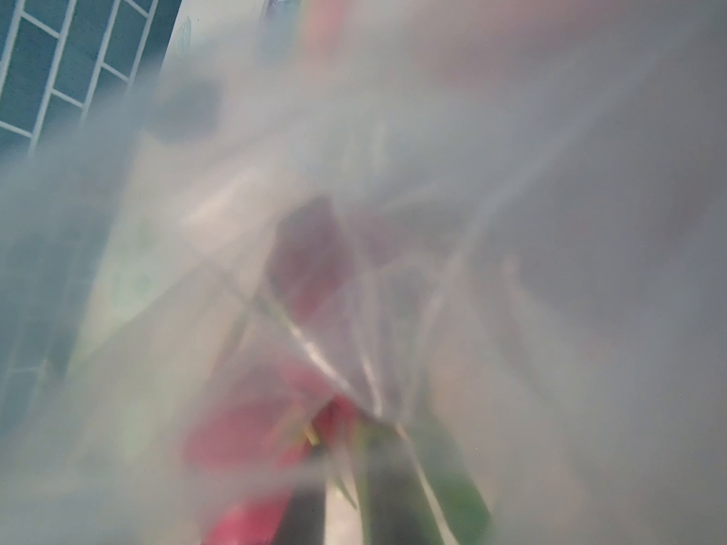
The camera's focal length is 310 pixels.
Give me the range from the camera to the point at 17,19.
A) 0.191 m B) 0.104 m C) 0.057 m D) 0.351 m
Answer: D
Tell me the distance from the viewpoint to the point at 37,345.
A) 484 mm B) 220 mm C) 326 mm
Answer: A
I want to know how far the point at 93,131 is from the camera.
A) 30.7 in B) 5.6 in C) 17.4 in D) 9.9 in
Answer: C
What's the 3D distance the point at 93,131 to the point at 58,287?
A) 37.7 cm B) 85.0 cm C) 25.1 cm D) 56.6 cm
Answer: C
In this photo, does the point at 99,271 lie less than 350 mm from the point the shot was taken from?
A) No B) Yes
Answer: A
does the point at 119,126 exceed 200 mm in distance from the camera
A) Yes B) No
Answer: A
